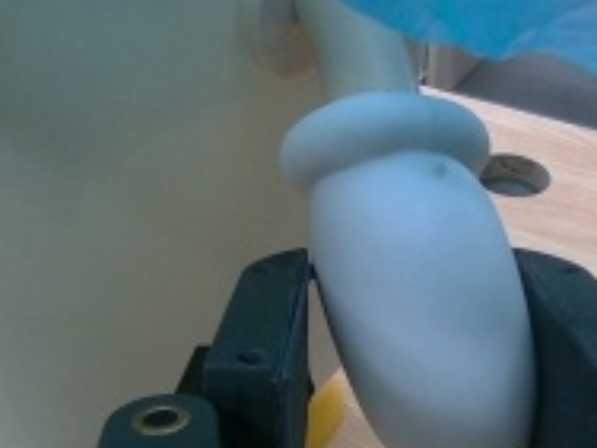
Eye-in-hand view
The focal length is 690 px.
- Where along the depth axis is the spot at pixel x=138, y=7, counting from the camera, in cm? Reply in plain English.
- The spot at pixel x=138, y=7 is at a depth of 11.3 centimeters.
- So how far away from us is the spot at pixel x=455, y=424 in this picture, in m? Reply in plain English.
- From where the picture was taken, the spot at pixel x=455, y=424 is about 0.081 meters away.
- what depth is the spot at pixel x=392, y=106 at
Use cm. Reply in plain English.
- The camera is separated from the spot at pixel x=392, y=106 by 9.5 centimeters.
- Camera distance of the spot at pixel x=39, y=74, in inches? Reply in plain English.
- From the viewpoint of this photo, the spot at pixel x=39, y=74 is 4.4 inches away.
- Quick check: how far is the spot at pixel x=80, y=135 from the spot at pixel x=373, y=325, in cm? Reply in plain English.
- The direct distance between the spot at pixel x=80, y=135 and the spot at pixel x=373, y=325 works out to 6.9 centimeters.
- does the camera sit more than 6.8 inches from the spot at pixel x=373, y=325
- No
